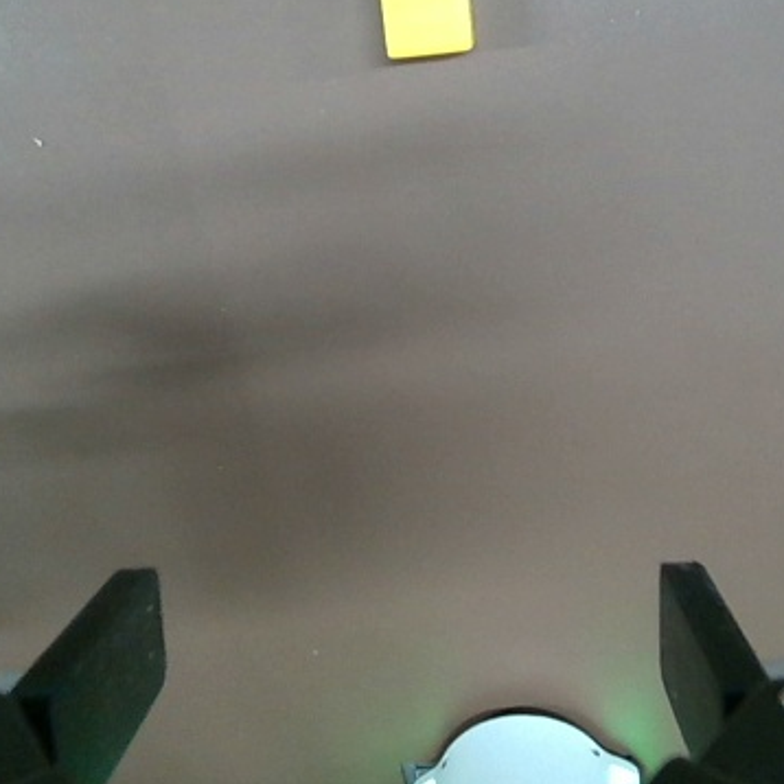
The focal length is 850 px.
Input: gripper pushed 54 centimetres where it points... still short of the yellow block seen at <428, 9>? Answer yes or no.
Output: No
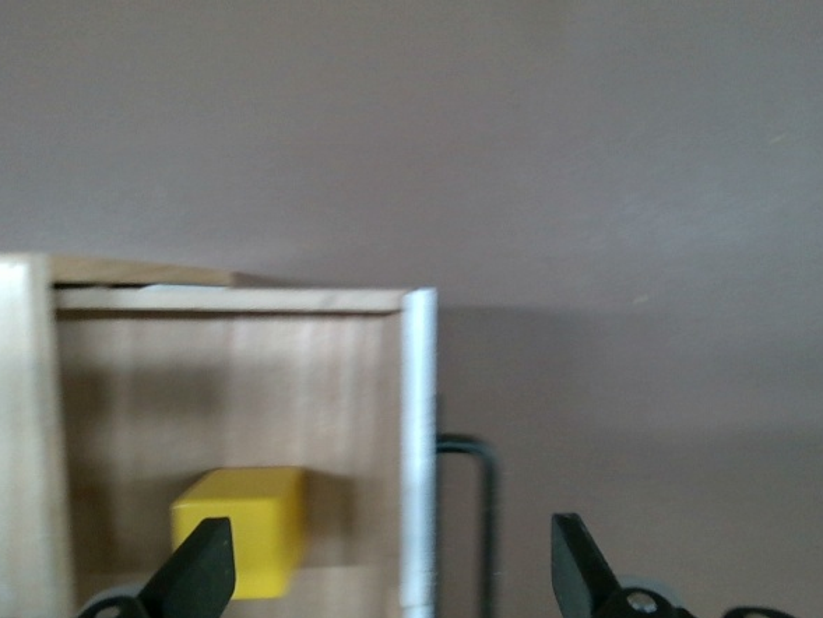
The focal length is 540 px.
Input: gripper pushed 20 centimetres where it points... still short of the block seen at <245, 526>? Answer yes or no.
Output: No
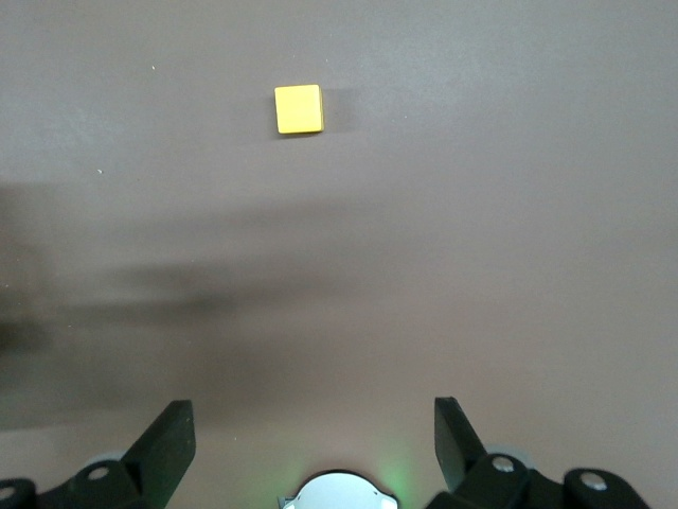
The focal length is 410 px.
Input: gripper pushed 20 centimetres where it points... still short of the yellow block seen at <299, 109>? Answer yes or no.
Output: Yes
